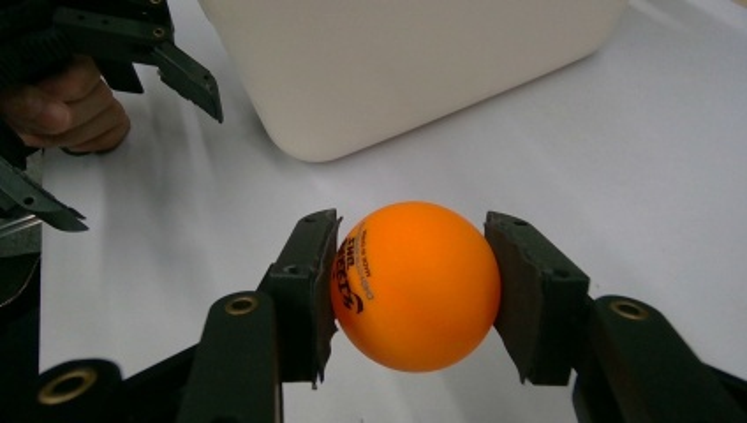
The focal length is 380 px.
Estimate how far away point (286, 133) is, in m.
0.209
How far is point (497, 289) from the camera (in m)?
0.083
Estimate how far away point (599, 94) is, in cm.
25.0
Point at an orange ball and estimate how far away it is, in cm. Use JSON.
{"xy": [416, 277], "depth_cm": 7.2}
